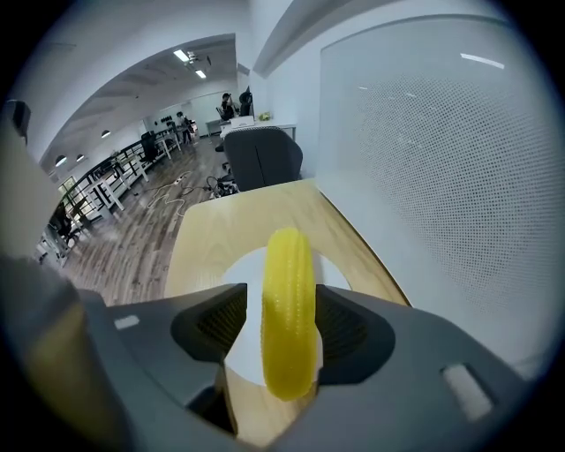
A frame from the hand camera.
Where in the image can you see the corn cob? <289, 283>
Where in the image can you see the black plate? black plate not found
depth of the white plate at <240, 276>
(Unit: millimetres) 144
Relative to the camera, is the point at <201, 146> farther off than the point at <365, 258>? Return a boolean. true
